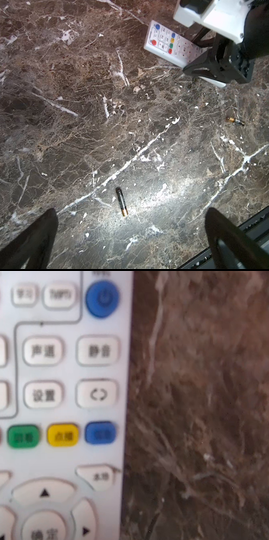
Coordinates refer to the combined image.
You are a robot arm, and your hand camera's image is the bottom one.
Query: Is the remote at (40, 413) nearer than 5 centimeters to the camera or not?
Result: no
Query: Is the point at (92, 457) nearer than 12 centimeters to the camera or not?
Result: yes
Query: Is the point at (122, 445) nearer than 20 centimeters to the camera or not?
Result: yes
